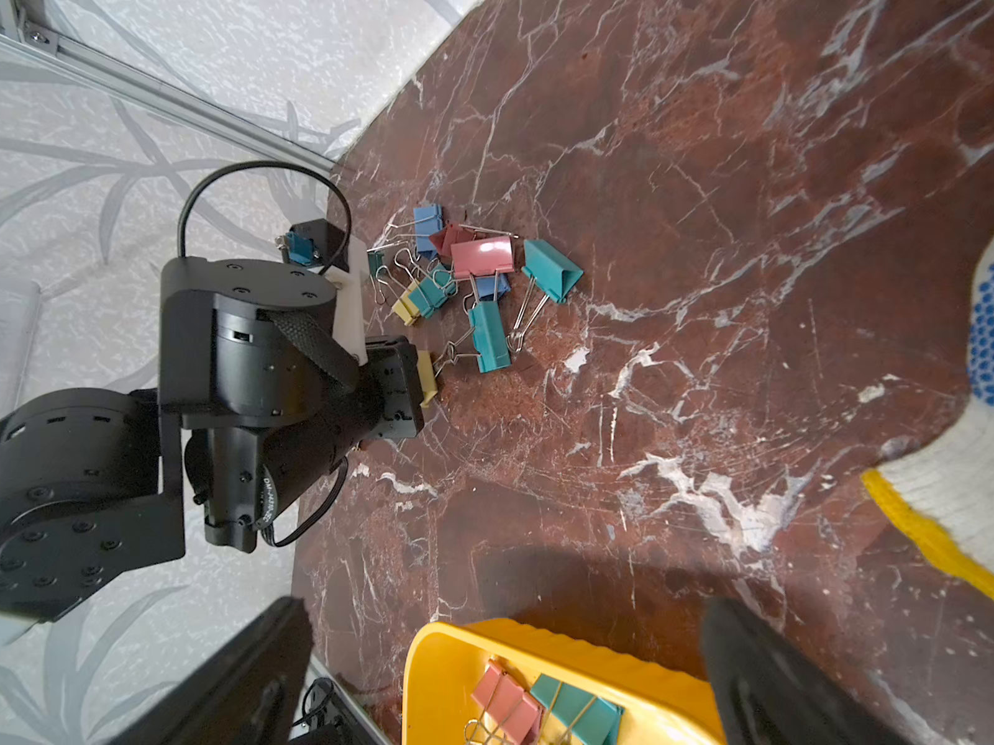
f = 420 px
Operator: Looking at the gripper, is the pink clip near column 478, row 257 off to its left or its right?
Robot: Left.
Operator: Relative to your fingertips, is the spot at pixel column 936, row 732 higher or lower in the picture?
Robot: Lower.
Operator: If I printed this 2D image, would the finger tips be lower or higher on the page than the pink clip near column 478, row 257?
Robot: Lower.
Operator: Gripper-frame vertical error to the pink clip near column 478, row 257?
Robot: Up: 0.015 m.
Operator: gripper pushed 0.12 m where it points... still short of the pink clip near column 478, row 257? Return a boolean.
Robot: True
